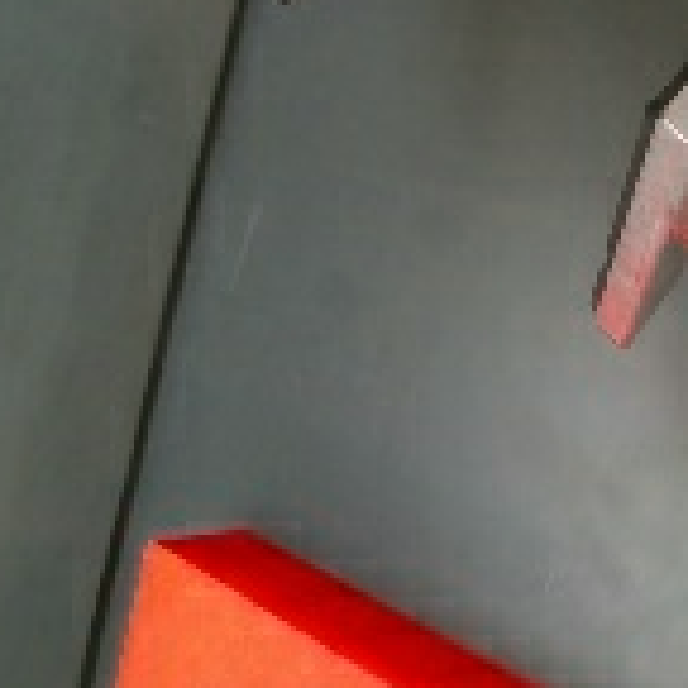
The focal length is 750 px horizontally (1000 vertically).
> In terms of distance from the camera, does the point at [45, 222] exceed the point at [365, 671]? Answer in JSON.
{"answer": true}
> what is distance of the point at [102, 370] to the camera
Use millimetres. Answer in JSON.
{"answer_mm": 303}
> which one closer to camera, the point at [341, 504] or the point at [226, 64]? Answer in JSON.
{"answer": "point at [341, 504]"}
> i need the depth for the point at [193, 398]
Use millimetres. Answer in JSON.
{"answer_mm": 306}
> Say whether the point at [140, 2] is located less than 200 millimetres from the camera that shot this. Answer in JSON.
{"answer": false}
